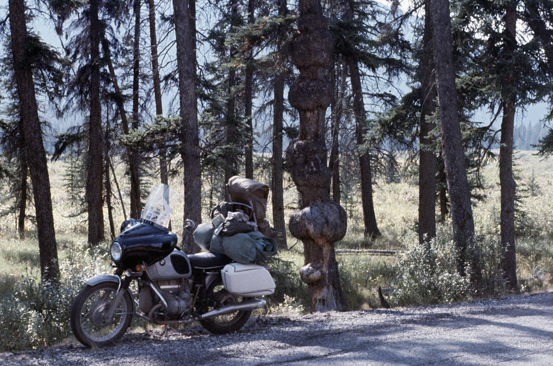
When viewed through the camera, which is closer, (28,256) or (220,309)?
(220,309)

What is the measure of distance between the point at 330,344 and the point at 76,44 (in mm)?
19927

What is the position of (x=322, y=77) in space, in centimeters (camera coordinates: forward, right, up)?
(951, 90, 209)

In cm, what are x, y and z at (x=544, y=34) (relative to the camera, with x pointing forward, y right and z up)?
(1389, 784, 436)

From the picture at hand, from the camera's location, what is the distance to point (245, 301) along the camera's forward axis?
21.0ft

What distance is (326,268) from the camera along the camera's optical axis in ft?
30.4

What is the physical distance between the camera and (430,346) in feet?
17.6

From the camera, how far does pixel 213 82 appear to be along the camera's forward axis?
23.4 m

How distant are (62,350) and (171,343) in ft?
3.71

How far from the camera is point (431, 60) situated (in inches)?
612

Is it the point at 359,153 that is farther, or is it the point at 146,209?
the point at 359,153

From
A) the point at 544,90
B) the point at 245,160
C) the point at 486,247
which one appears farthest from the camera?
the point at 245,160

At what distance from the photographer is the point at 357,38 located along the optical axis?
13227 mm

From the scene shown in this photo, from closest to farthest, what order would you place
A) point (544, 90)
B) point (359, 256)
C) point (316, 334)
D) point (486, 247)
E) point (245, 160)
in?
1. point (316, 334)
2. point (486, 247)
3. point (544, 90)
4. point (359, 256)
5. point (245, 160)

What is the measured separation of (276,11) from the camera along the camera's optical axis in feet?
50.3

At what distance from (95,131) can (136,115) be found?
243cm

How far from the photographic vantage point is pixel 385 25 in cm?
1552

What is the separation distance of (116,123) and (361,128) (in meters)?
11.8

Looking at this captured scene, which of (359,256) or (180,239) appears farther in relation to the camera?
(180,239)

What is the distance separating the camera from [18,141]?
66.2 feet

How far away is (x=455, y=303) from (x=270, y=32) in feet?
21.3

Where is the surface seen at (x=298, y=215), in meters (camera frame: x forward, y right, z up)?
(9.17, 0.41, -0.61)

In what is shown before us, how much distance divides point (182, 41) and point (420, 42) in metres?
9.10
